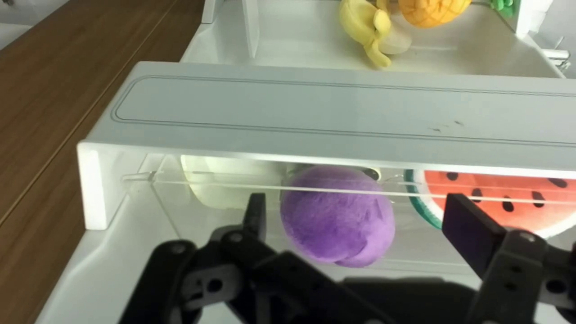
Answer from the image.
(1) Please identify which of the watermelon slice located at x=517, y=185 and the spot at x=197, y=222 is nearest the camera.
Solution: Should be the watermelon slice located at x=517, y=185.
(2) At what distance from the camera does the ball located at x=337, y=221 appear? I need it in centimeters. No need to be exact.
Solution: Maybe 20 centimeters.
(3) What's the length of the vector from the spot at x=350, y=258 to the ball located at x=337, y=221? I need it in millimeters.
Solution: The distance is about 27 millimeters.
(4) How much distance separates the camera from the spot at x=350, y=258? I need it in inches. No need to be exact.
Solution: Roughly 8 inches.
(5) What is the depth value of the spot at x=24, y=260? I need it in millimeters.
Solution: The camera is 468 millimeters from the spot at x=24, y=260.
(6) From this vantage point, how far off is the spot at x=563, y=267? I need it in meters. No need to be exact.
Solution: That's 0.11 meters.
